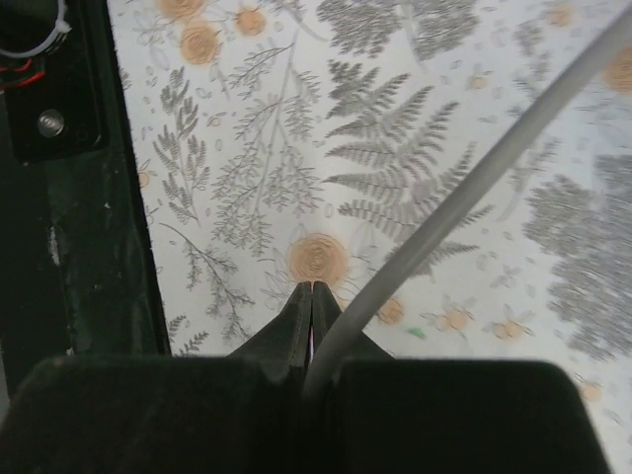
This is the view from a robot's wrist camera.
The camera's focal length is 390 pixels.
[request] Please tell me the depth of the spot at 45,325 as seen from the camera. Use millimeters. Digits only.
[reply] 280
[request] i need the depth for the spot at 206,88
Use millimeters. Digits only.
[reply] 272
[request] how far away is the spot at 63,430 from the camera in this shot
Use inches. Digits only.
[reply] 1.2
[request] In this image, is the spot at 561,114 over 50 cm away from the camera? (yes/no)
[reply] no
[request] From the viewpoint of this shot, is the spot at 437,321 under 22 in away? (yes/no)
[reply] yes
